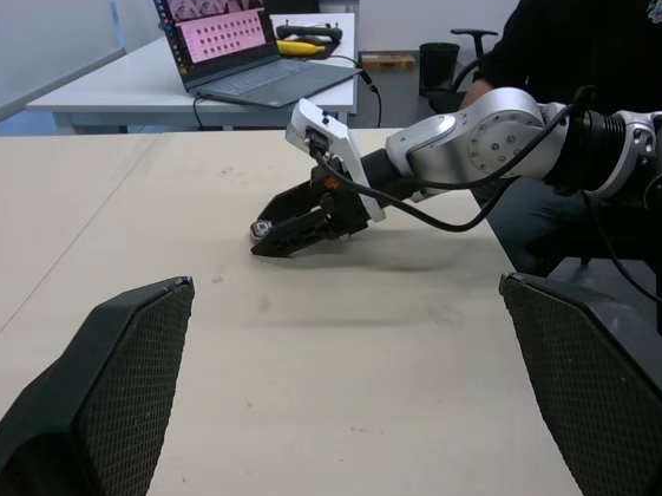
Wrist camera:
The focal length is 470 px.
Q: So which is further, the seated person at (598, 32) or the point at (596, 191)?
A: seated person at (598, 32)
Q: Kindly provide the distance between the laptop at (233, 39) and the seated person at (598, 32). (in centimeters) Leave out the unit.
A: 73.7
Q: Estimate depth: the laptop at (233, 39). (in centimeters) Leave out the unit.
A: 98.4
